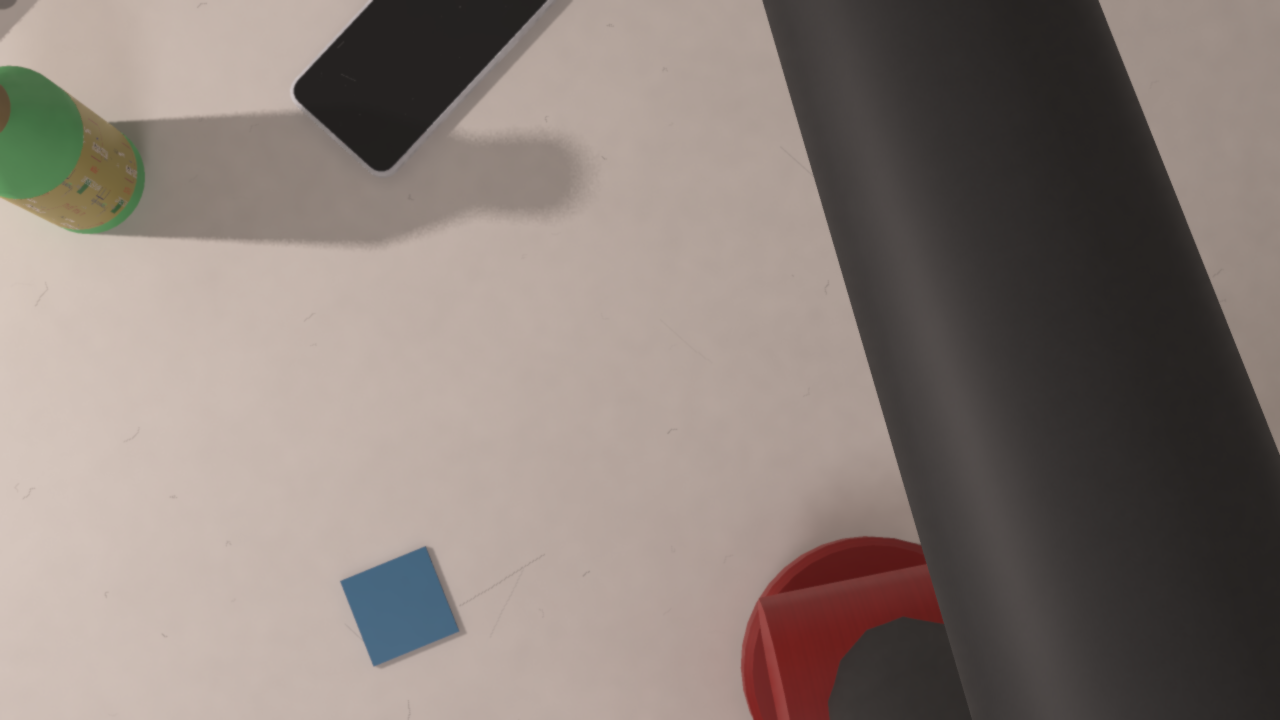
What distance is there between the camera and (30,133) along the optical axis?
78.7 cm

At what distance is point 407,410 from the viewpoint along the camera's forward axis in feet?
3.011

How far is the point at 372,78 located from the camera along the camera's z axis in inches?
36.37

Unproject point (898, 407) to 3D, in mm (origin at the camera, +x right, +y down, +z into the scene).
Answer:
(54, 10, 380)

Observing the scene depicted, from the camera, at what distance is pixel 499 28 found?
92.6 centimetres

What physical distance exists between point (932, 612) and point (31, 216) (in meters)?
0.496

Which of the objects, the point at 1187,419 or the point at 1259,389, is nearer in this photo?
the point at 1187,419

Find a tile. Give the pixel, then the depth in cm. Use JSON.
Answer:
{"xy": [399, 606], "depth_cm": 90.6}

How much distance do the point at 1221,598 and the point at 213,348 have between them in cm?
67.6

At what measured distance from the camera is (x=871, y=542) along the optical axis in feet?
2.881

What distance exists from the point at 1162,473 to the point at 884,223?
0.082 m

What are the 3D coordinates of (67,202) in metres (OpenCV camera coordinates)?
(-0.268, -0.074, 0.851)

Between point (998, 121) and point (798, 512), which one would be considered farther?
point (798, 512)

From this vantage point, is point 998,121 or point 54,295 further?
point 54,295

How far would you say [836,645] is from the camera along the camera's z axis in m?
0.764

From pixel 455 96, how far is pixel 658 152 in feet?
0.351

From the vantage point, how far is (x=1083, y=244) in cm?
36.3

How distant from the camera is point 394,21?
0.926 metres
